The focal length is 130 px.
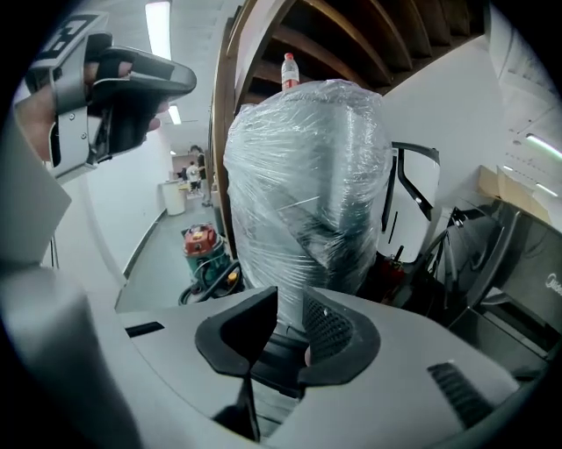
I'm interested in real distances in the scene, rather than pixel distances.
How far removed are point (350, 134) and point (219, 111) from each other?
39.24 inches

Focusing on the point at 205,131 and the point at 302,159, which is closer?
the point at 302,159

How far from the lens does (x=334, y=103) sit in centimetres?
21.1

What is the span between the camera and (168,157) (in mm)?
3004

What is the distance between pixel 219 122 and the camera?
0.762 m

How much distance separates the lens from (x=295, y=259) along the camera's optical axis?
36.1cm

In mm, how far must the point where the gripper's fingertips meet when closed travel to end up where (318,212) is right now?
228

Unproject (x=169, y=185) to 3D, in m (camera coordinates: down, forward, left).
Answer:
(-0.790, 2.169, 2.386)

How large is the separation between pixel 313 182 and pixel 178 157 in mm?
4874

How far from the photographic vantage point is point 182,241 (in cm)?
154.2

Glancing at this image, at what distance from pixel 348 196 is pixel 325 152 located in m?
0.109

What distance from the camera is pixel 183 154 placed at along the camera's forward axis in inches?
127.70

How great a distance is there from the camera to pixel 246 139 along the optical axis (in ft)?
1.255

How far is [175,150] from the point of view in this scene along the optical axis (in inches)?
120.75

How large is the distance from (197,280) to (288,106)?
43.49 inches

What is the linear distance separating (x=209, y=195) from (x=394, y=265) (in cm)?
346.9

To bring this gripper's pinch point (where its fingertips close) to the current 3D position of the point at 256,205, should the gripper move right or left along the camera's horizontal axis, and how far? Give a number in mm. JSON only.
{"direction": "left", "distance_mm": 83}

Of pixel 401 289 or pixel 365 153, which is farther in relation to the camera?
pixel 401 289

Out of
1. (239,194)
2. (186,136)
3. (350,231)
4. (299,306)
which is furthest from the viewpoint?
(186,136)

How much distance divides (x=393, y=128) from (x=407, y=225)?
962 mm

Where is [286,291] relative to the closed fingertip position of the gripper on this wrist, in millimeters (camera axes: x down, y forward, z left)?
(180, 318, -13)

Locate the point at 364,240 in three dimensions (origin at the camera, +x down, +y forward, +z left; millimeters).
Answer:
(52, 369, -244)

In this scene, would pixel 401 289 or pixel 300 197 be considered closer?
pixel 300 197

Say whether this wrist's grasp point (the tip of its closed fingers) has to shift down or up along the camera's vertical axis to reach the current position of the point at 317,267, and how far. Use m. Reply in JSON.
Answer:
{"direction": "down", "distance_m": 0.062}

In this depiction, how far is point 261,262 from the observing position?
0.482 metres

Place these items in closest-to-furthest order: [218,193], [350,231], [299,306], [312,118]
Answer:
[312,118], [350,231], [299,306], [218,193]

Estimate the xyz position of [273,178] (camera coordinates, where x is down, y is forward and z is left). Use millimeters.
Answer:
(-121, 344, 30)
